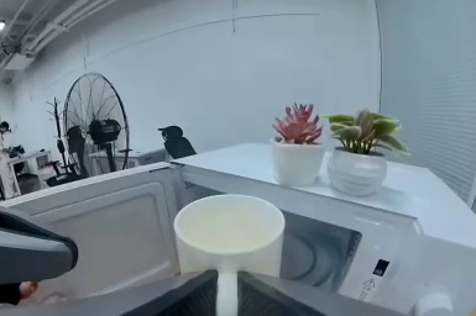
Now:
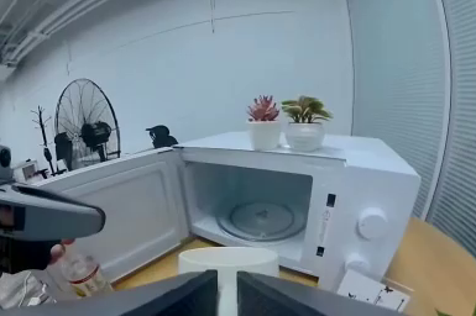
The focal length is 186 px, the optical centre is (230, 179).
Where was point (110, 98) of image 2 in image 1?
[121, 94]
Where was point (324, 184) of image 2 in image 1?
[377, 246]
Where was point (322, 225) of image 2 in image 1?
[361, 293]
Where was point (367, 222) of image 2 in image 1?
[429, 315]
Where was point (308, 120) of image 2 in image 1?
[366, 148]
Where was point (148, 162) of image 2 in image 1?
[139, 182]
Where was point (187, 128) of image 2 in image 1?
[201, 132]
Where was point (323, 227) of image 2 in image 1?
[362, 296]
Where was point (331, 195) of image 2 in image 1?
[383, 262]
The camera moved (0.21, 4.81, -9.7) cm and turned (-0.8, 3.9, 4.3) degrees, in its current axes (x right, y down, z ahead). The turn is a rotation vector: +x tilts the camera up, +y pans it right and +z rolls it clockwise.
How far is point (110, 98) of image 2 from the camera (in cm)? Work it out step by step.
In image 1: (121, 94)
Lens distortion: too large to triangulate
Depth ≈ 220.4 cm
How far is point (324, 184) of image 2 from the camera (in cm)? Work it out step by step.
In image 1: (377, 246)
Lens distortion: too large to triangulate
Depth ≈ 26.4 cm
